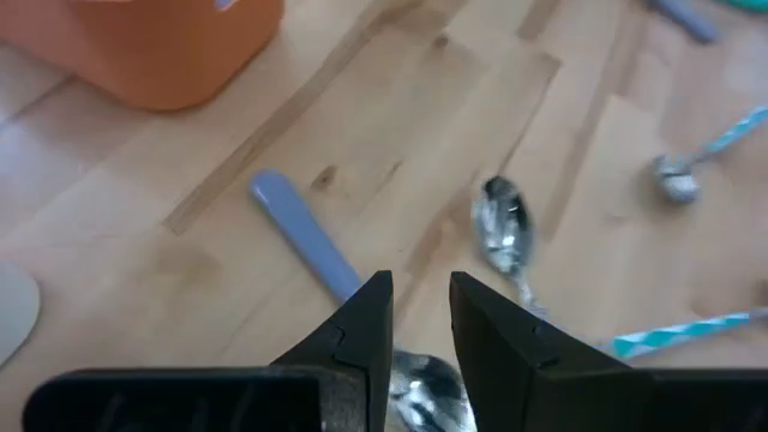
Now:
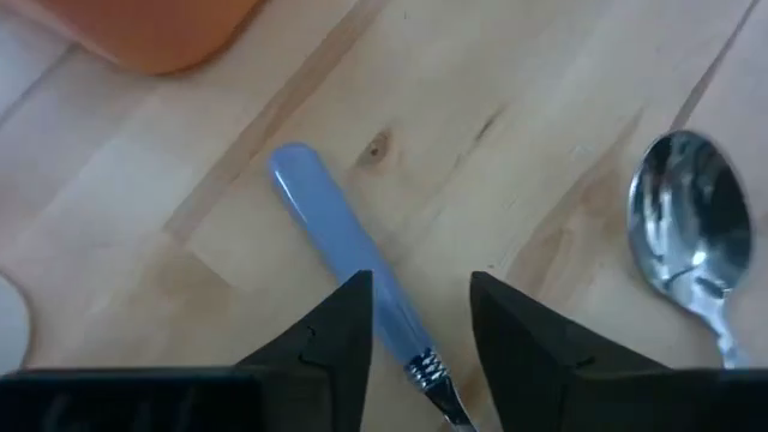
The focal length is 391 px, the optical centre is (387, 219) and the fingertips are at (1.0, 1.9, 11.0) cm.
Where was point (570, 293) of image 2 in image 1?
[445, 266]
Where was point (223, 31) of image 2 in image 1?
[215, 85]
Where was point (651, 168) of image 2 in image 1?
[484, 195]
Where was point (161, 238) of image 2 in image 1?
[160, 230]
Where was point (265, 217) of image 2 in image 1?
[247, 220]
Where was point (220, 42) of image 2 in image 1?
[211, 92]
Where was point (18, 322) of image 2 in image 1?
[32, 300]
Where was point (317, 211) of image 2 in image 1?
[289, 217]
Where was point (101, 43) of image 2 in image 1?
[116, 77]
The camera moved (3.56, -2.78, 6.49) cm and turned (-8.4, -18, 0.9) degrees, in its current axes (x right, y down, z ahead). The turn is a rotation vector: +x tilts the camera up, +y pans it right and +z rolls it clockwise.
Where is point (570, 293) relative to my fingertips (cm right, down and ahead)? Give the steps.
Match in image 1: (445, 266)
Lens distortion: small
Corrected for the turn = (445, 266) rotated by (8.4, 18, -0.9) degrees = (581, 208)
Shift in y = 208 - 293 = -85 px
Pixels from centre = 208 - 219 = -11 px
Depth = (focal length · move down - pixels from centre · move ahead) / shift = (391 · (-2.78) - (-11) · 6.49) / (-85) = (-1086.98 - (-71.39)) / (-85) = -1015.59 / (-85) = 11.9 cm
Right of the camera = (x - centre x) · depth / focal length = (570 - 387) · 11.9 / 391 = 5.6 cm
Down from the camera = (y - centre y) · depth / focal length = (293 - 219) · 11.9 / 391 = 2.3 cm
From the fingertips = (right, down, depth) - fingertips = (5.6, 2.3, 11.9) - (1.0, 1.9, 11.0) = (4.6, 0.4, 0.9) cm
Between the fingers? maybe
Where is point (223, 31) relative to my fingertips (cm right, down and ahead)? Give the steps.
Match in image 1: (215, 85)
Lens distortion: small
Corrected for the turn = (215, 85) rotated by (8.4, 18, -0.9) degrees = (340, 33)
Shift in x = 340 - 223 = 117 px
Pixels from centre = 340 - 387 = -47 px
Depth = (focal length · move right - pixels from centre · move ahead) / shift = (391 · 3.56 - (-47) · 6.49) / 117 = (1391.96 - (-305.03)) / 117 = 1696.99 / 117 = 14.5 cm
Right of the camera = (x - centre x) · depth / focal length = (223 - 387) · 14.5 / 391 = -6.1 cm
Down from the camera = (y - centre y) · depth / focal length = (31 - 219) · 14.5 / 391 = -7.0 cm
From the fingertips = (right, down, depth) - fingertips = (-6.1, -7.0, 14.5) - (1.0, 1.9, 11.0) = (-7.1, -8.9, 3.5) cm
Between the fingers? no
